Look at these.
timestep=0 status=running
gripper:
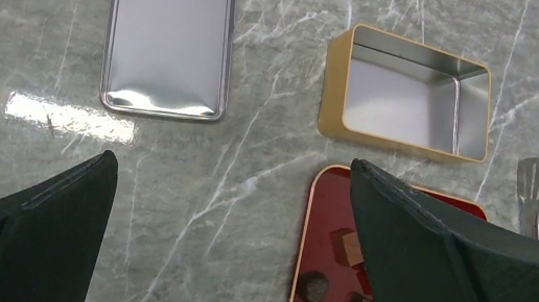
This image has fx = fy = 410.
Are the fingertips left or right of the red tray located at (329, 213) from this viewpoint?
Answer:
left
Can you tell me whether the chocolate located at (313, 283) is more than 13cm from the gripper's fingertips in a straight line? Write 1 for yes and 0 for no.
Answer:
1
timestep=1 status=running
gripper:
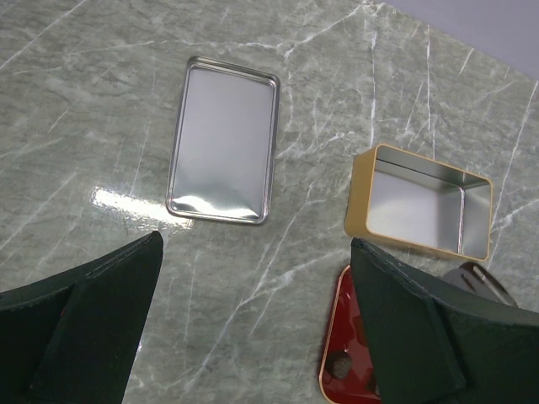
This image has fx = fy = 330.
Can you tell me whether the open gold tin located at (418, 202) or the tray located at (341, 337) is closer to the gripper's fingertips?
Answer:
the tray
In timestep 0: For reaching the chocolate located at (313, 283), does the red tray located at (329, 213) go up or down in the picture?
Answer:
down
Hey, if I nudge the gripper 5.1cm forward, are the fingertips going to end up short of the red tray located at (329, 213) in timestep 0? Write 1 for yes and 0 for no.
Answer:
1
